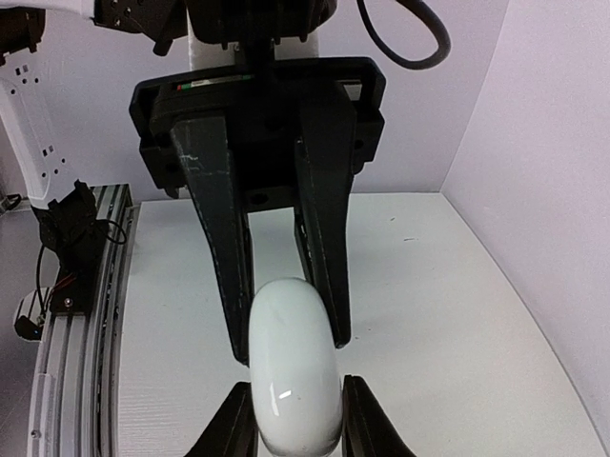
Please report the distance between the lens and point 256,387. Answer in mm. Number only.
72
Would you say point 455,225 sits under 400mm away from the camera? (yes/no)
No.
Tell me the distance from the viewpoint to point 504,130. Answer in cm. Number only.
57.7
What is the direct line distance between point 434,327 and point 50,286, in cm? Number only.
61.7
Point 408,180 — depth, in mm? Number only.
763
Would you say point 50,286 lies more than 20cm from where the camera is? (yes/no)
Yes.
